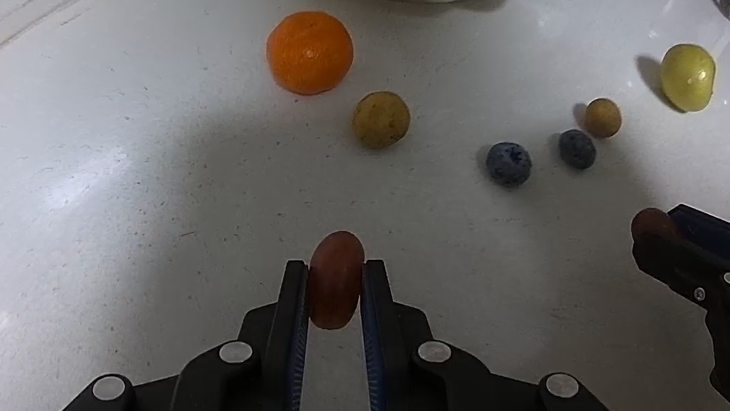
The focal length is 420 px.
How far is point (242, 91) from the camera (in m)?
0.221
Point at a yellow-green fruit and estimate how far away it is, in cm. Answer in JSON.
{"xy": [687, 77], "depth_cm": 20.1}
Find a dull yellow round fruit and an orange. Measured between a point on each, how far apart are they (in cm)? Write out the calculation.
Dull yellow round fruit: pixel (381, 120), depth ~ 18.6 cm
Orange: pixel (310, 52), depth ~ 19.7 cm
Difference across the image ~ 4.7 cm
Depth difference = 19.7 - 18.6 = 1.1 cm
Straight-line distance = sqrt(difference across the image**2 + depth difference**2) = sqrt(4.7**2 + 1.1**2) = 4.8 cm
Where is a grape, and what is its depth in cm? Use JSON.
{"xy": [335, 280], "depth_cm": 11.3}
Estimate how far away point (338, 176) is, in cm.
19.1
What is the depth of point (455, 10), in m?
0.268
